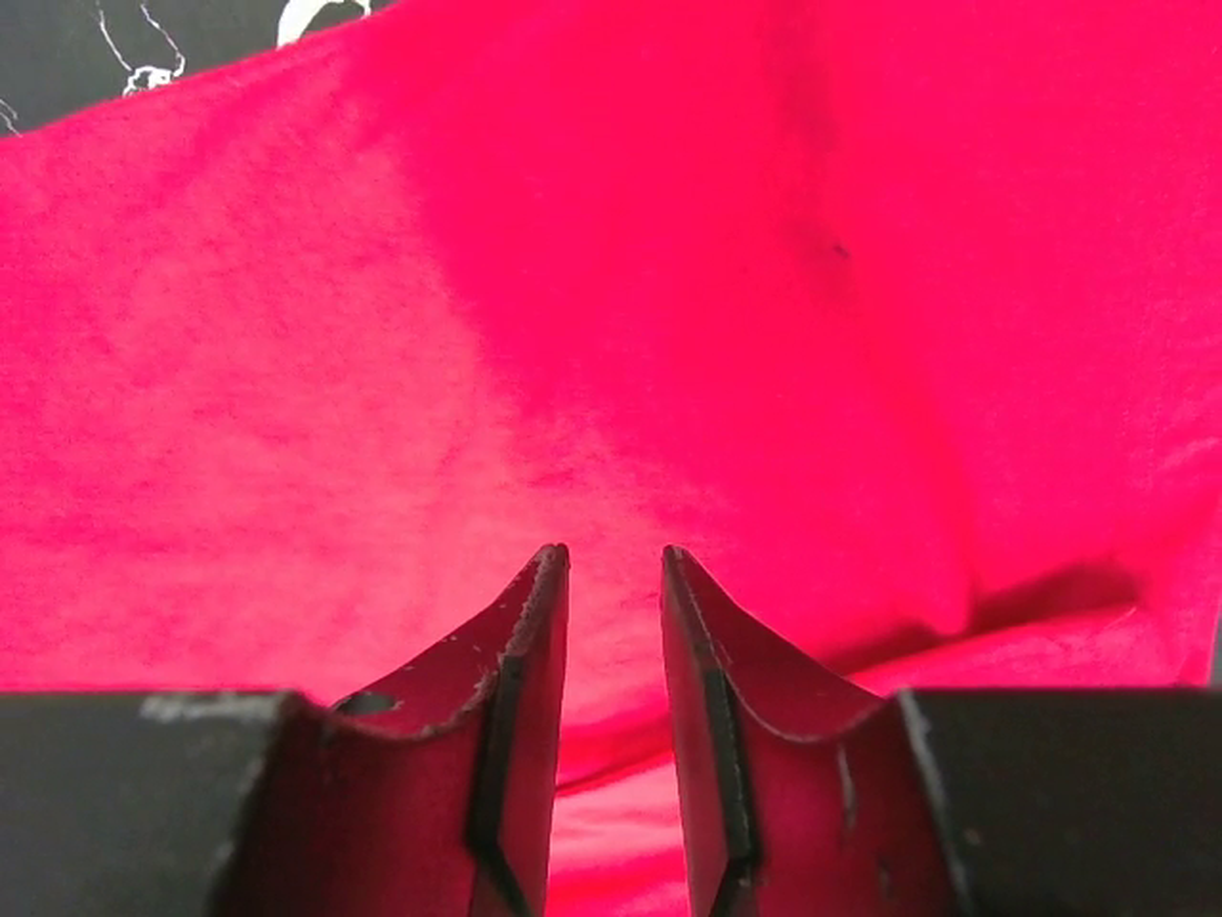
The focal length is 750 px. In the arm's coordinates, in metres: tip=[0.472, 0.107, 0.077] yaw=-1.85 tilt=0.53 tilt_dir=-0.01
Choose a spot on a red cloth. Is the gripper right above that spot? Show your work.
Red cloth: at (825, 295)
Going straight down, the gripper lands at: (646, 460)
Error right in the picture: about 0.044 m
Error up in the picture: about 0.045 m
Picture right, in the arm's axes = (cos(yaw), sin(yaw)) = (cos(-1.85), sin(-1.85)) = (-0.276, -0.961)
Picture up, in the arm's axes = (-sin(yaw), cos(yaw)) = (0.961, -0.276)
Move = error right * picture right + error up * picture up = 0.044 * (-0.276, -0.961) + 0.045 * (0.961, -0.276) = (0.031, -0.055) m
New position = tip + move = (0.472, 0.107) + (0.031, -0.055) = (0.503, 0.052) m
Distance to move = sqrt(0.031^2 + (-0.055)^2) = 0.063 m
Lined up (within 0.02 m)? 0.063 >= 0.02, so no
